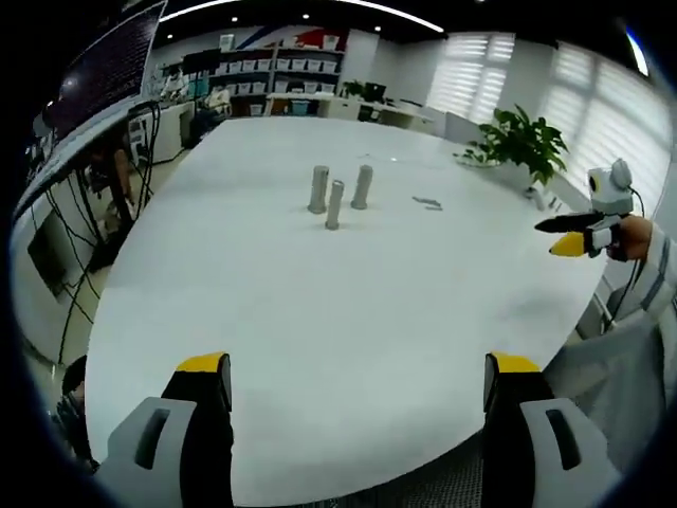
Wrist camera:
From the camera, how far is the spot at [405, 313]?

around 23.4 centimeters

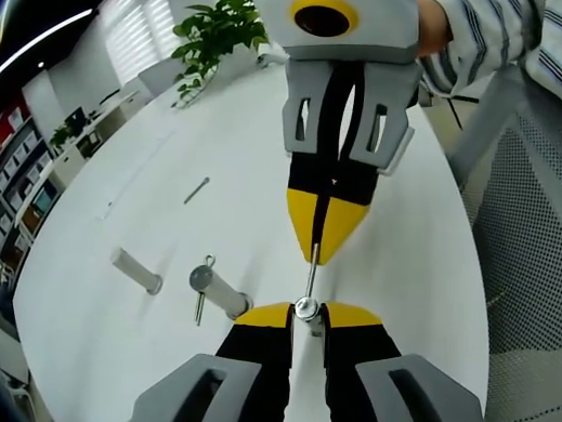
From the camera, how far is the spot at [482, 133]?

around 18.1 centimeters

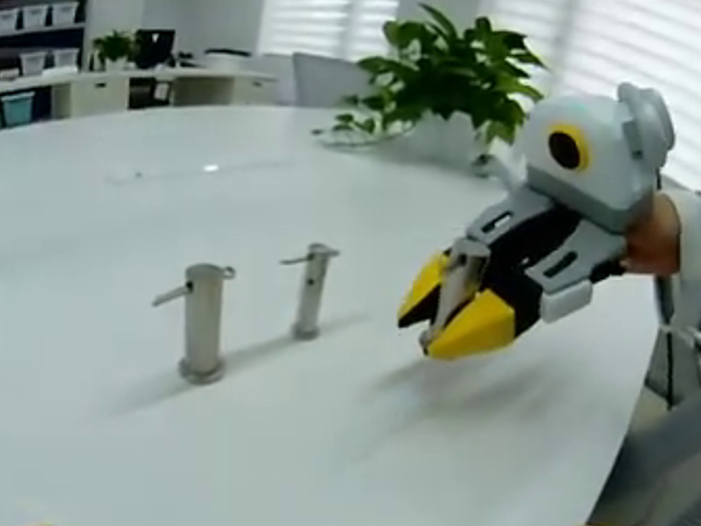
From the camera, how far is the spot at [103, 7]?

around 387.8 centimeters

